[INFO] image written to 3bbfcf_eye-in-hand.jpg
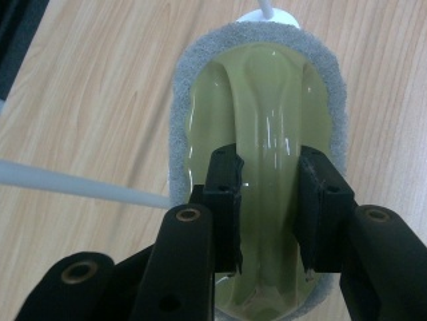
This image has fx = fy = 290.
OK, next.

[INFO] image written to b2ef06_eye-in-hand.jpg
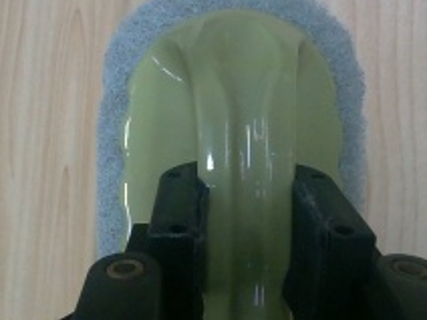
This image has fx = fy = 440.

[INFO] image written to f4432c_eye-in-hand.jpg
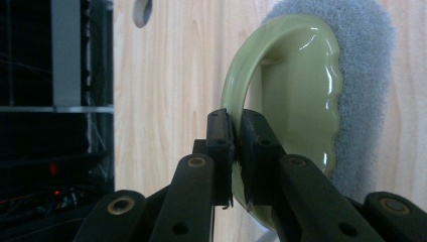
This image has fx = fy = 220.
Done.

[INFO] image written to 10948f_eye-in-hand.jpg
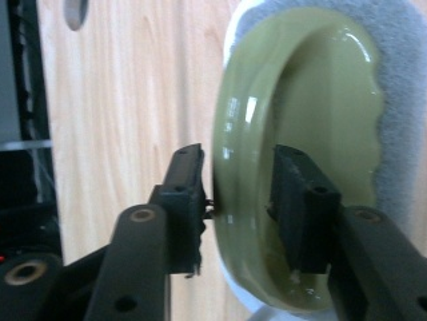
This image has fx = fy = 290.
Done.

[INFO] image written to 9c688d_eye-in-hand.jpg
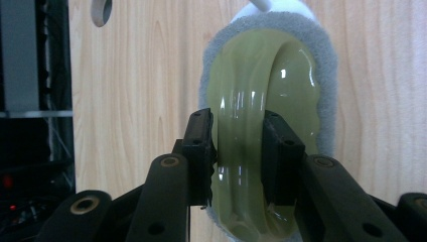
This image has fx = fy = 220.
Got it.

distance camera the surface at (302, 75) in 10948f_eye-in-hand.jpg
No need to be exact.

11 cm

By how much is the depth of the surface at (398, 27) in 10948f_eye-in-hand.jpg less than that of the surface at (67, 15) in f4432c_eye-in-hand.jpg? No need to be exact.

127 cm

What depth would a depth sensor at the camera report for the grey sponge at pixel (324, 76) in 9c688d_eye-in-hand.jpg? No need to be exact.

14 cm

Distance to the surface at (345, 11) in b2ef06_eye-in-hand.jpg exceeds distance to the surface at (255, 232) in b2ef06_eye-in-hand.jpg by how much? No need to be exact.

11 cm

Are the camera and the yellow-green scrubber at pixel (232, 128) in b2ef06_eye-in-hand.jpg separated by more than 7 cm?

yes

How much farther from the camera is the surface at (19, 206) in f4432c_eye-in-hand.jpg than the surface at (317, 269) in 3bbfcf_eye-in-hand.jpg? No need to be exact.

133 cm

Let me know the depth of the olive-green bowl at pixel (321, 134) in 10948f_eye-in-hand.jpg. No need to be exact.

12 cm

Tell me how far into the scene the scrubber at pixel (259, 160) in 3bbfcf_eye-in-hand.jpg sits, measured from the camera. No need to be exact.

9 cm

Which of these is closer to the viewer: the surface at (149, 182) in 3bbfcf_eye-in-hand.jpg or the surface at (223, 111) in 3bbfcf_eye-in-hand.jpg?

the surface at (223, 111) in 3bbfcf_eye-in-hand.jpg

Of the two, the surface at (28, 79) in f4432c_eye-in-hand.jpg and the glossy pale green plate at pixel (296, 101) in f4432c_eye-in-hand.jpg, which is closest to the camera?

the glossy pale green plate at pixel (296, 101) in f4432c_eye-in-hand.jpg

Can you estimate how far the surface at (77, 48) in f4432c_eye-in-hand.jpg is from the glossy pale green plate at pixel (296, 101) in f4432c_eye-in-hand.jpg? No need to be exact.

166 cm

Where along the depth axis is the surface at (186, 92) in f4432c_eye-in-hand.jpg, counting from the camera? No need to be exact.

25 cm

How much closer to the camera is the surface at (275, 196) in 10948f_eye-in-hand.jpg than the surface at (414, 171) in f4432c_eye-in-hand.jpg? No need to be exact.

3 cm

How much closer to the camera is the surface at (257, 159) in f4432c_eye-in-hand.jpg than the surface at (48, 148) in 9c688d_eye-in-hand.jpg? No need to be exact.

151 cm

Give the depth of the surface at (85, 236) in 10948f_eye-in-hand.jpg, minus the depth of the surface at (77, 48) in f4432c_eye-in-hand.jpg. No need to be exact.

-112 cm

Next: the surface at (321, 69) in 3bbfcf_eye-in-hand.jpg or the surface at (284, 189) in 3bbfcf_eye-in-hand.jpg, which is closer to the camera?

the surface at (284, 189) in 3bbfcf_eye-in-hand.jpg

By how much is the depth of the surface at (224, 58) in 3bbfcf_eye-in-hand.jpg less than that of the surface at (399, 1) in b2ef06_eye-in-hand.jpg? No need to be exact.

8 cm

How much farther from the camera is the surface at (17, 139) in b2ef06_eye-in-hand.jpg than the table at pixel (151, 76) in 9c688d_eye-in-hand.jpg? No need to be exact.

5 cm

